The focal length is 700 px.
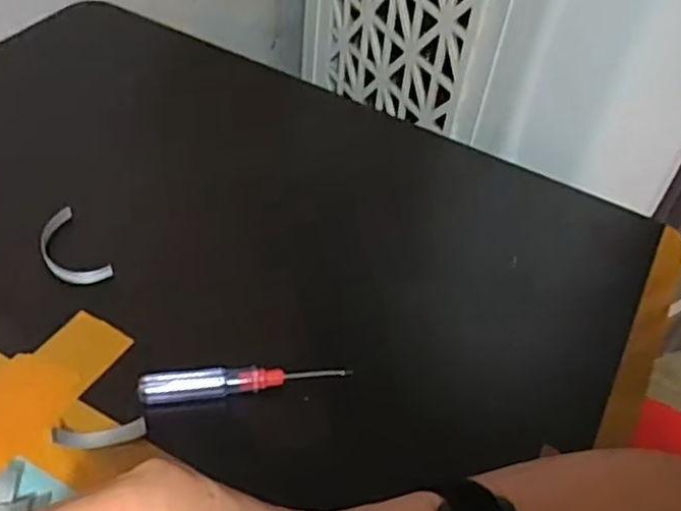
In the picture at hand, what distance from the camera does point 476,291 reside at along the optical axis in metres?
0.634

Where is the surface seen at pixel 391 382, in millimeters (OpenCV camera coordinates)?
(53, 132, 734)

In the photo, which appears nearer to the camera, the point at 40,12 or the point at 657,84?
the point at 657,84

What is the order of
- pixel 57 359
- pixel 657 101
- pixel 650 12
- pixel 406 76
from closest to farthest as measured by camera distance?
1. pixel 57 359
2. pixel 650 12
3. pixel 657 101
4. pixel 406 76

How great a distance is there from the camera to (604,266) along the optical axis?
522mm

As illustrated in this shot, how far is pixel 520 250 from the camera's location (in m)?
0.584

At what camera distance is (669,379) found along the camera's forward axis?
4.489 ft

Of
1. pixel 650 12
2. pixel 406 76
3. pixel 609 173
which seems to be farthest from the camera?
pixel 406 76

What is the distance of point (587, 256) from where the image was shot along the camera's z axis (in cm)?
52.6

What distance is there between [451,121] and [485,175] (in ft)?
0.540

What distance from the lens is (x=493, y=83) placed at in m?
0.695

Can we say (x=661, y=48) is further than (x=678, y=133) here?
No

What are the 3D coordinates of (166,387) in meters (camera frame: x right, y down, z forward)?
(-0.099, 0.075, 0.400)

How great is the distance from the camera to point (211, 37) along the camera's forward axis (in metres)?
0.913

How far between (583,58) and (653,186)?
173 millimetres

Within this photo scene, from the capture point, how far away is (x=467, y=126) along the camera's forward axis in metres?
0.747

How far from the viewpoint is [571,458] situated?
363mm

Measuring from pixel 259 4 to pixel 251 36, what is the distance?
0.046 m

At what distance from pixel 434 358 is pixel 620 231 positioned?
0.227 metres

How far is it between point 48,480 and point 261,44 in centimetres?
83.3

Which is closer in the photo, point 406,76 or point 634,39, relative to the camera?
point 634,39

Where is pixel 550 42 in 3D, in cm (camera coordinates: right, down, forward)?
(18.3, -18.6, 61.6)

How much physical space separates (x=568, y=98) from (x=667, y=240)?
0.541 ft
